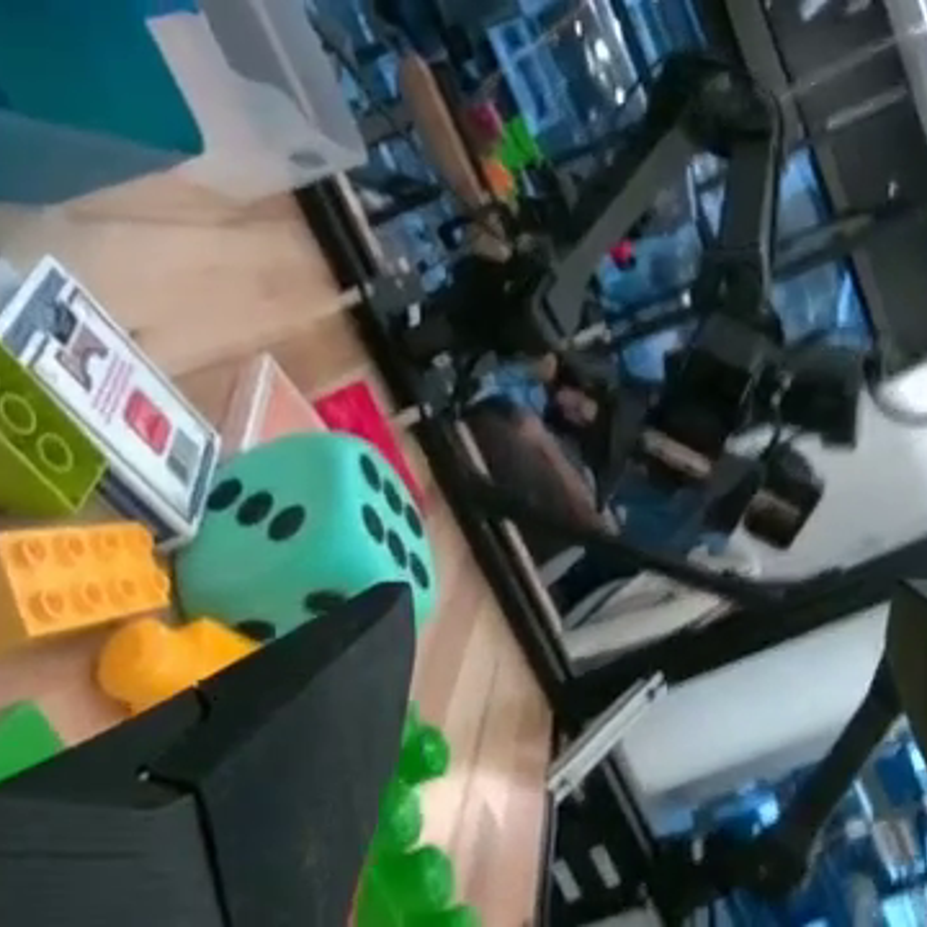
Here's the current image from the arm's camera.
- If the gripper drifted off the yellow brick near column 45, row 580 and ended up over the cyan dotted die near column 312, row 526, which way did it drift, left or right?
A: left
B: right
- B
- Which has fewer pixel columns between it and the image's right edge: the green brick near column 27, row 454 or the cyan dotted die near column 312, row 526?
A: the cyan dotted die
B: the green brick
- A
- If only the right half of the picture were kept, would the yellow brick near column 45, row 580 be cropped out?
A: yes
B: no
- A
